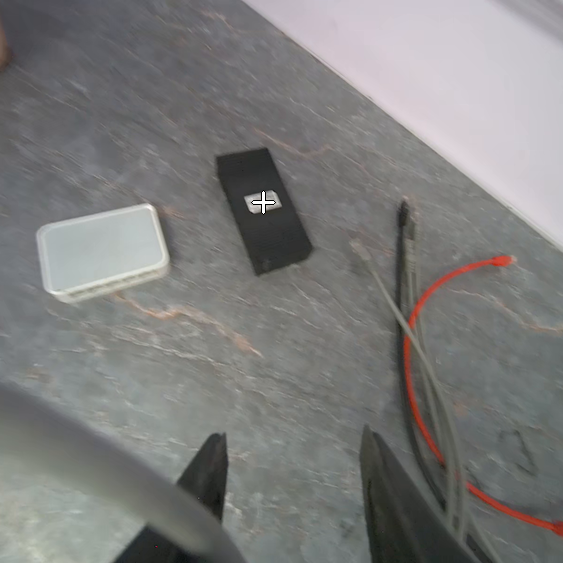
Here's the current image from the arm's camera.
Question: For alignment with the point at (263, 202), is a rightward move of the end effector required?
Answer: nope

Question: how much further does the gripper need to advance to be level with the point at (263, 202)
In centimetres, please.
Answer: 29.3 cm

